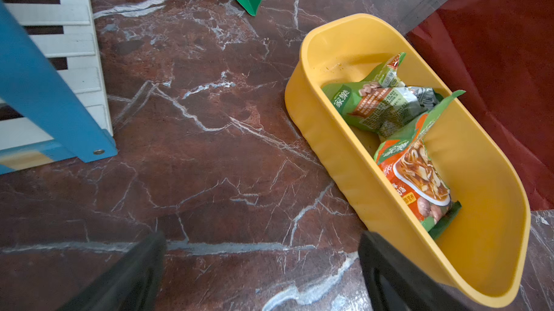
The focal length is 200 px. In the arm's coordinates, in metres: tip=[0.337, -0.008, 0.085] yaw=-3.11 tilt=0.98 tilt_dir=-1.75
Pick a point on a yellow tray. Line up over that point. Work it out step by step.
Yellow tray: pixel (318, 123)
Going straight down, the gripper lands at: (232, 241)
Gap right in the picture ≈ 0.062 m
Gap up in the picture ≈ 0.085 m
Picture right, in the arm's axes = (cos(yaw), sin(yaw)) = (cos(-3.11), sin(-3.11)) = (-1.000, -0.032)
Picture up, in the arm's axes = (-sin(yaw), cos(yaw)) = (0.032, -1.000)
Move = gap right · picture right + gap up · picture up = 0.062 · (-1.000, -0.032) + 0.085 · (0.032, -1.000) = (-0.059, -0.087) m
Target = tip + move = (0.337, -0.008) + (-0.059, -0.087) = (0.278, -0.095) m
Distance to move = √((-0.059)² + (-0.087)²) = 0.105 m
Lined up before moving (within 0.02 m)? 0.105 ≥ 0.02, so no
